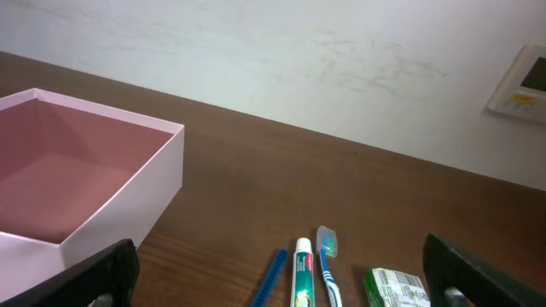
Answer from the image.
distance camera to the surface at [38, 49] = 0.64 m
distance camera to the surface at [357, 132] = 0.61 m
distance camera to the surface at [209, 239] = 0.31 m
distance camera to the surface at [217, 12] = 0.54 m
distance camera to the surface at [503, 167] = 0.59 m
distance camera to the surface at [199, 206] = 0.35 m
